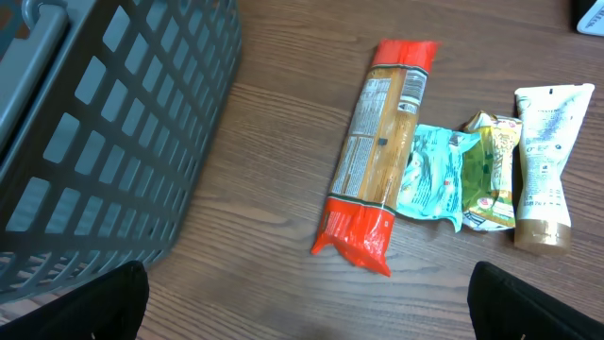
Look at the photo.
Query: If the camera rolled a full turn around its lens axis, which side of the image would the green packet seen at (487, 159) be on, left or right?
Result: right
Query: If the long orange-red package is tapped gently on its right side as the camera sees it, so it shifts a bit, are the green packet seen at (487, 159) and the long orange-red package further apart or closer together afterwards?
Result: further apart
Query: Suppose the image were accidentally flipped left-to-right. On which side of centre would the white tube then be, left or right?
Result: left
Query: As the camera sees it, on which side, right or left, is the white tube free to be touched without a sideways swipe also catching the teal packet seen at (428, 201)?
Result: right
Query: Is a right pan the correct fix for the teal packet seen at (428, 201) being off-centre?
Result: yes
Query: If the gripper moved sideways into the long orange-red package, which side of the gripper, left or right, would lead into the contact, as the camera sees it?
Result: right
